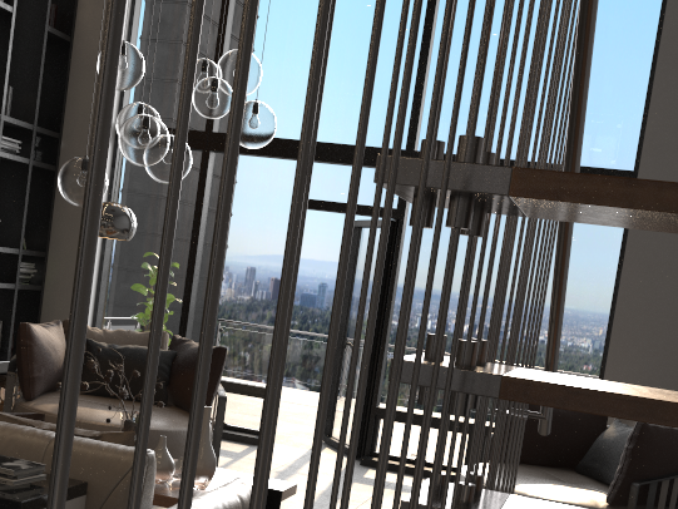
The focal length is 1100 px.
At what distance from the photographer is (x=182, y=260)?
30.9 feet

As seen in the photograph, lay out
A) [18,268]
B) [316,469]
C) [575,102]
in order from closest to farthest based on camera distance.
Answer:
[316,469]
[575,102]
[18,268]

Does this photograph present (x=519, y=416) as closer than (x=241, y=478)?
Yes

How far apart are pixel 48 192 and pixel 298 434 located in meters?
3.10

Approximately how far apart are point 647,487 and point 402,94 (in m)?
5.76

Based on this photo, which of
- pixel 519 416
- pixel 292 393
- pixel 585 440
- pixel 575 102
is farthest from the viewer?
pixel 292 393

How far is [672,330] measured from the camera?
26.8 feet

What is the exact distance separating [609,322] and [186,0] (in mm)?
4401

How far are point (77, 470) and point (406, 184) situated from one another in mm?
2447

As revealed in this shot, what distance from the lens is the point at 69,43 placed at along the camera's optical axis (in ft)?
31.0

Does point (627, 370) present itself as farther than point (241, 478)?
Yes

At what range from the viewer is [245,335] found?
9.24m

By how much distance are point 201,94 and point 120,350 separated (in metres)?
3.02

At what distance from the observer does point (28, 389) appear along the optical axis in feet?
22.6

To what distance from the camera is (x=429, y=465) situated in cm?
873

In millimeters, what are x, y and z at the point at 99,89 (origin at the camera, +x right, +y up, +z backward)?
(-81, 56, -373)

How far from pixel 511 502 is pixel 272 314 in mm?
7495

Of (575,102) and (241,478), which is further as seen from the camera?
(241,478)

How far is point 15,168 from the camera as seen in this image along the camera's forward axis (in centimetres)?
901

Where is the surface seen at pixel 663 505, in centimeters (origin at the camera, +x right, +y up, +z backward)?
(180, -140, -618)

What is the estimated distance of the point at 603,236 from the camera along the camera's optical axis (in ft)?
28.2

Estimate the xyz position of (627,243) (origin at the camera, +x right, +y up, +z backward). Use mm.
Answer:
(2085, 61, -8297)

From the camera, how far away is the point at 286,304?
61cm
